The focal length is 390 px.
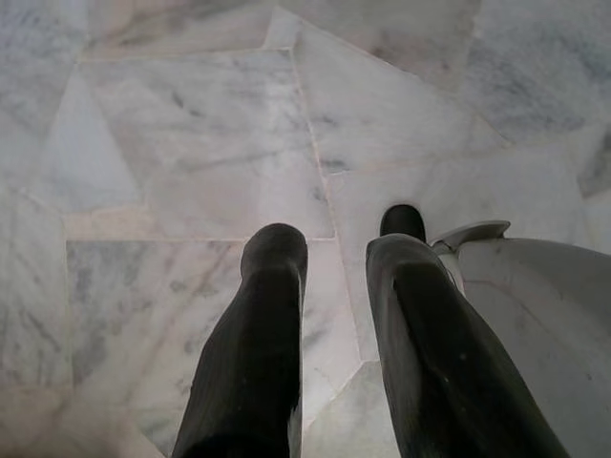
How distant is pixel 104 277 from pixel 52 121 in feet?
1.00

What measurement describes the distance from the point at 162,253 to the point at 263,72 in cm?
36.4

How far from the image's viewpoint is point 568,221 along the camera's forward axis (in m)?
0.61

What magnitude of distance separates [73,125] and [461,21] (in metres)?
0.69

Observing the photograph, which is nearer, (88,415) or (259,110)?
(259,110)

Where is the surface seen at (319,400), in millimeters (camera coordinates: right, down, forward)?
(17, 303, 681)

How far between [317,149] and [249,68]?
0.18 m

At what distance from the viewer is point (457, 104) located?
24.08 inches

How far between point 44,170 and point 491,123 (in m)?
0.80

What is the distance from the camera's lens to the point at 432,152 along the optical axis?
62.1cm

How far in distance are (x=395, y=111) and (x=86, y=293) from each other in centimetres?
65.6

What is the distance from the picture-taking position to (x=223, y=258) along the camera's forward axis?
67.8 centimetres

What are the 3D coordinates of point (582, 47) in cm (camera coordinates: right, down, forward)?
(41.3, -27.6, 58.4)

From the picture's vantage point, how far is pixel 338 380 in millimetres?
673

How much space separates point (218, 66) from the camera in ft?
2.16

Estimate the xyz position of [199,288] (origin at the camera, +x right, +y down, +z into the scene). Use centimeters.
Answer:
(-19.8, 10.7, 69.0)

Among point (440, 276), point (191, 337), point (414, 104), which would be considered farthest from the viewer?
point (191, 337)

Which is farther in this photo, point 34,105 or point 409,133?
point 34,105

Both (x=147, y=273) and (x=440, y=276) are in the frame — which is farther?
(x=147, y=273)

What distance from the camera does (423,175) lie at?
2.049 ft

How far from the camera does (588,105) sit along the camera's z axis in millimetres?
589

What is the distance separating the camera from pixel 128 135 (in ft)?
2.27

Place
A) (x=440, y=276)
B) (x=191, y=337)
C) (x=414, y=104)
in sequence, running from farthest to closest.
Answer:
(x=191, y=337)
(x=414, y=104)
(x=440, y=276)
